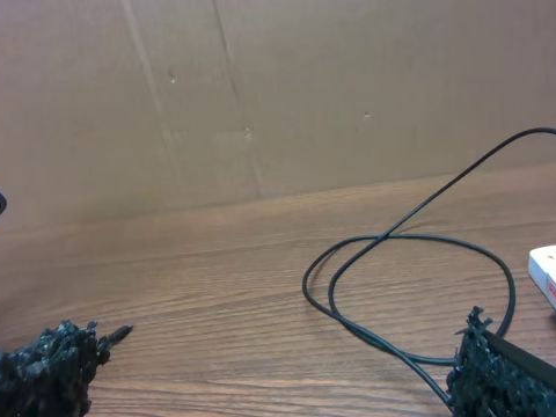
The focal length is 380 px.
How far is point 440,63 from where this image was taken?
0.53 m

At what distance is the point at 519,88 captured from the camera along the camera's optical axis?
52.1 centimetres

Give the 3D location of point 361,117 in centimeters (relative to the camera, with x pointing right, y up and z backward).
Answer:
(12.9, 13.9, -57.5)

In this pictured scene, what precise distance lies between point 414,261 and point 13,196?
0.77 meters

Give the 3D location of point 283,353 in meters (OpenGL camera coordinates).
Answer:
(0.005, -0.130, -0.336)

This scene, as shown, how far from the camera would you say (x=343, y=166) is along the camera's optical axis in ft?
2.01

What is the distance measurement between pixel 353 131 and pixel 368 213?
0.459ft

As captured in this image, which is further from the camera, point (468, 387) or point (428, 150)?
point (428, 150)

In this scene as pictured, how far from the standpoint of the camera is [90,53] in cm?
60.4

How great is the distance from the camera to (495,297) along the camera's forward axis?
0.34 metres

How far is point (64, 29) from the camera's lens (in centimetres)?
59.4

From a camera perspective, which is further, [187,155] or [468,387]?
[187,155]

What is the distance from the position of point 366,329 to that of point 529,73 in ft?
1.43

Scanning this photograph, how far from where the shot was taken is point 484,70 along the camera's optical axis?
51.9cm

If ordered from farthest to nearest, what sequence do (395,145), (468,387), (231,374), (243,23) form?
(395,145)
(243,23)
(231,374)
(468,387)

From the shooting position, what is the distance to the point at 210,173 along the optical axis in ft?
2.16

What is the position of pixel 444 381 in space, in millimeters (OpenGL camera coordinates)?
(123, -128, -277)

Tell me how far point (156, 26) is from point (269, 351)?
49.9cm

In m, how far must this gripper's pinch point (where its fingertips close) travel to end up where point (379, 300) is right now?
0.30

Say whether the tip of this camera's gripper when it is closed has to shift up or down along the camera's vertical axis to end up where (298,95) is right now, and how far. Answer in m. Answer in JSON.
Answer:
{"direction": "up", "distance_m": 0.208}

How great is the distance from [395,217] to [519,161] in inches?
9.00

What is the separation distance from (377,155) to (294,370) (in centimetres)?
38.3

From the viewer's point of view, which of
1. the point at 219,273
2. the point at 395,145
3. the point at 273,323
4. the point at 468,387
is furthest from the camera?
the point at 395,145

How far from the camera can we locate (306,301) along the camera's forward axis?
1.286 feet

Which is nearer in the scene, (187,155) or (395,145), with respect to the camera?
(395,145)

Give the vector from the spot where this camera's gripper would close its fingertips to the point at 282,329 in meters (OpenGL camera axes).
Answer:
(0.004, -0.082, -0.268)

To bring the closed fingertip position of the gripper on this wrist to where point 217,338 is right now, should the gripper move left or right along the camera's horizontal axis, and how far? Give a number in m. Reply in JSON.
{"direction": "left", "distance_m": 0.060}
